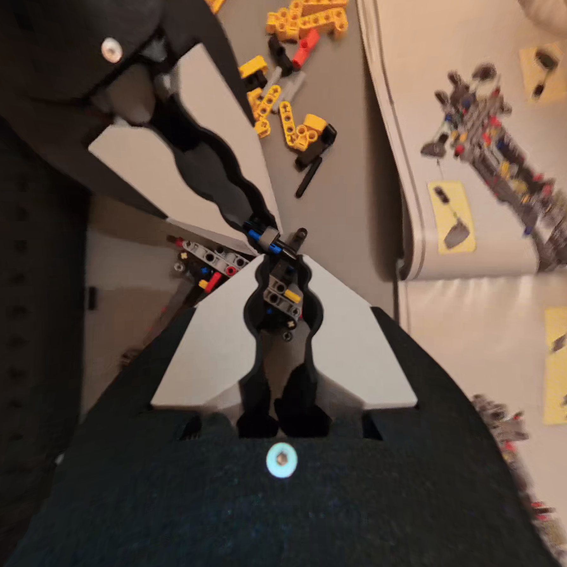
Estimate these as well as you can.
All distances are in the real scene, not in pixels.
est. distance the spot at pixel x=111, y=49 to the spot at pixel x=370, y=258:
16.9cm
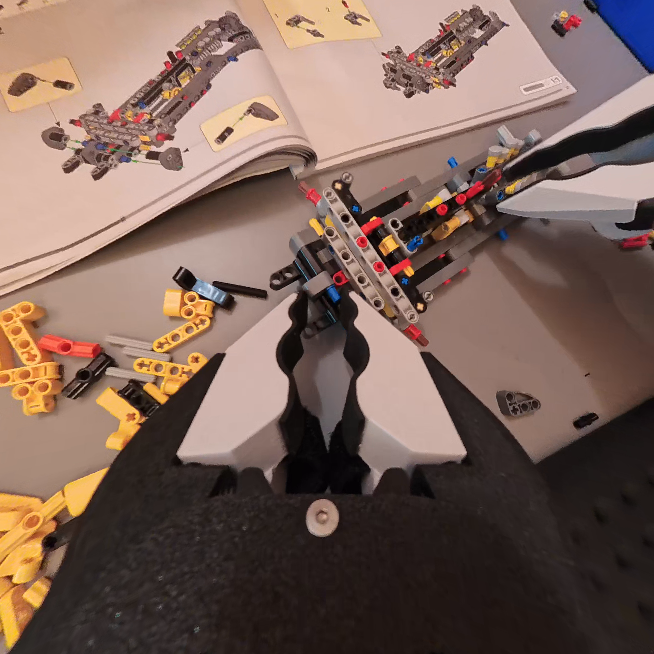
est. distance the spot at pixel x=249, y=40 to the spot at pixel x=398, y=373:
22.9cm
